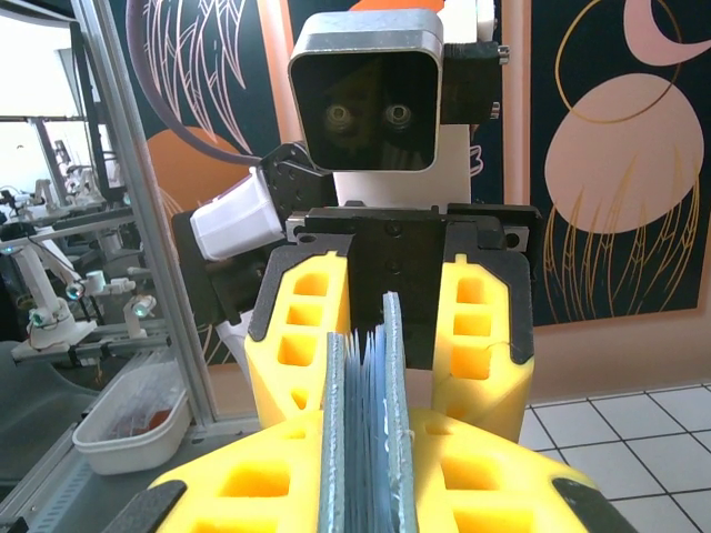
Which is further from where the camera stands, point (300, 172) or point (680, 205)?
point (680, 205)

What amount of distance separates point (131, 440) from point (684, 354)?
992mm

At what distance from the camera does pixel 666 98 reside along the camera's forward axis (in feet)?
2.22

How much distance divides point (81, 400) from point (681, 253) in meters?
1.53

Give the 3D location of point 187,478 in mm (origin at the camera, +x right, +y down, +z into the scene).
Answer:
(-25, 31, 65)

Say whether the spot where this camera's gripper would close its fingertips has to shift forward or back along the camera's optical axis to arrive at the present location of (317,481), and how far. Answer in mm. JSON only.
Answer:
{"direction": "back", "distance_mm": 28}

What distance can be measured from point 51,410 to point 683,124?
64.14 inches

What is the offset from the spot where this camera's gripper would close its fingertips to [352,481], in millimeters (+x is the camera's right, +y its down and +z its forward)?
(-2, -4, -30)

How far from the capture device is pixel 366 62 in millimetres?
121

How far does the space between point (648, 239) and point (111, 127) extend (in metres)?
0.89

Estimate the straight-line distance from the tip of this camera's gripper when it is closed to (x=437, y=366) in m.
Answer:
0.03

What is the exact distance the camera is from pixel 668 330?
0.81 meters

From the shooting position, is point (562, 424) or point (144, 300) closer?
point (562, 424)

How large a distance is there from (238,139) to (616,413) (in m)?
0.76

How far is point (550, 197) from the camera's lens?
0.72 m

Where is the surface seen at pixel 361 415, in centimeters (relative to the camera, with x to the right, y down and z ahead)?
(0.1, 2.8, 8.3)

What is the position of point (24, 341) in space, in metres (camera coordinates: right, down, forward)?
(-0.890, 0.189, 1.170)

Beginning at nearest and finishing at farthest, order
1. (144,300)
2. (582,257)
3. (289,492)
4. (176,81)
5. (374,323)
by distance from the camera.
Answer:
1. (289,492)
2. (374,323)
3. (176,81)
4. (582,257)
5. (144,300)

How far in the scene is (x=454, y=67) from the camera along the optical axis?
0.403 feet

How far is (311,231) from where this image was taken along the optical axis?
169mm

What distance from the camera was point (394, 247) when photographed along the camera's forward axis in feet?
0.54

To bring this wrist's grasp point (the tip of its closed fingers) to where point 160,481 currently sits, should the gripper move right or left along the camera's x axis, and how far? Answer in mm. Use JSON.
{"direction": "left", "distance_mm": 30}

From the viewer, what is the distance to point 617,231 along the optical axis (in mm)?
746

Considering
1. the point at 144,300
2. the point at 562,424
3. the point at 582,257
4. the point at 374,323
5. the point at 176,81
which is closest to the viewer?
the point at 374,323

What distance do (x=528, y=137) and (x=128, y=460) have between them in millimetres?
821

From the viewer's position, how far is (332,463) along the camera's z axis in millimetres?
66
